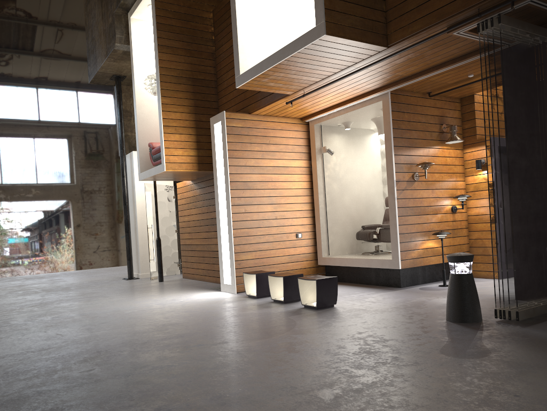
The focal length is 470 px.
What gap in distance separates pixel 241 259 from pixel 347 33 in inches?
163

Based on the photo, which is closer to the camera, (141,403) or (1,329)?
(141,403)

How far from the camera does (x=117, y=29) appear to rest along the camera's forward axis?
32.5ft

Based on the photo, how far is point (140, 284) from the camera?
10.5 metres

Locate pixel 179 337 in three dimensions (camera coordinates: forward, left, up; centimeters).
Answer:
(492, 98, -112)

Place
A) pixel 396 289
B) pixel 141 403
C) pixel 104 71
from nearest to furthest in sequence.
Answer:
1. pixel 141 403
2. pixel 396 289
3. pixel 104 71

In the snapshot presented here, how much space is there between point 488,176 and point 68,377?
14.0 ft

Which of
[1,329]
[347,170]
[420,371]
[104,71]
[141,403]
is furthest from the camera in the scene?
[104,71]

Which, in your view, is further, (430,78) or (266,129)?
(266,129)

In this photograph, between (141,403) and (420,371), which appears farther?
(420,371)

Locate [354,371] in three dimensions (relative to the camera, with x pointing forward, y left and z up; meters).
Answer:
(3.44, -0.59, -1.03)

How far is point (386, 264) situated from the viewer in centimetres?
740

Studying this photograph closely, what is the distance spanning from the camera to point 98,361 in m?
4.16

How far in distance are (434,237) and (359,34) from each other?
368cm

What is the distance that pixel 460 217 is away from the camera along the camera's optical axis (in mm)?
7999

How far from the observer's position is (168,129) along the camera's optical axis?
8660 millimetres

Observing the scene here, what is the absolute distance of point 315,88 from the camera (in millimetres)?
6901

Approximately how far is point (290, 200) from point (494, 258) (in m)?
4.39

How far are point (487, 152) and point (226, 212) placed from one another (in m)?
4.48

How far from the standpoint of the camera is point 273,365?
12.1 feet

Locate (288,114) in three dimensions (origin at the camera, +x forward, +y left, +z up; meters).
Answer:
(8.41, -0.26, 2.04)

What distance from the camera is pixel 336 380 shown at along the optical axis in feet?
10.7

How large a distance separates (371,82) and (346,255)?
3282mm
